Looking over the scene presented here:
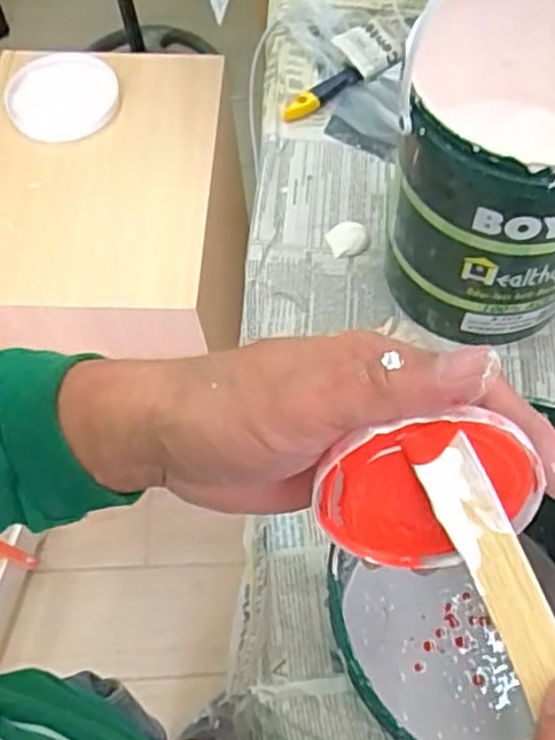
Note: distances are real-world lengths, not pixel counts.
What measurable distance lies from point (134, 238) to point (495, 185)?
0.746 meters

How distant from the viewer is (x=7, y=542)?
1.312 m

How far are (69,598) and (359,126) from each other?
1050mm

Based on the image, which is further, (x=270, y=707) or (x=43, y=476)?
(x=270, y=707)

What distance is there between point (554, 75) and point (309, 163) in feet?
0.800

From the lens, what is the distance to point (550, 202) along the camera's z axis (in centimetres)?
43.5

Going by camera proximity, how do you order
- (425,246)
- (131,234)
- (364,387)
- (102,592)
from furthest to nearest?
(102,592) → (131,234) → (425,246) → (364,387)

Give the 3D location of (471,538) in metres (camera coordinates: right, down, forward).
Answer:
(0.065, 0.057, 0.231)

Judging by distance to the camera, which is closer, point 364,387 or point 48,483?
point 364,387

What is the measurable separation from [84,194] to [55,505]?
923mm

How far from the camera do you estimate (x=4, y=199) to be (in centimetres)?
113.7

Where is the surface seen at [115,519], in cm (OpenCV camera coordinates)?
(-31.8, 29.5, 141.0)

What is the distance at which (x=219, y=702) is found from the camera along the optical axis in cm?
123.2

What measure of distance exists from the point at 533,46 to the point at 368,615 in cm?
42.8

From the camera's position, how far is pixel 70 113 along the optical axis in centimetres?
117.1

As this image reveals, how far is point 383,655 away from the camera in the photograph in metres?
0.460

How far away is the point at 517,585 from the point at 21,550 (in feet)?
4.113

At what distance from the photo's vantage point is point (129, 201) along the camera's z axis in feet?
3.657

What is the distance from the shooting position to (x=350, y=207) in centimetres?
67.3

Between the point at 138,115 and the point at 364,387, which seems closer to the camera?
the point at 364,387

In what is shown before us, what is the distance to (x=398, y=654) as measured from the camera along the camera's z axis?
0.460 metres

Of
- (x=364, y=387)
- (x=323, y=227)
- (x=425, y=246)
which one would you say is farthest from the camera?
(x=323, y=227)

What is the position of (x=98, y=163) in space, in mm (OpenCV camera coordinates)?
(-280, -323, 1157)
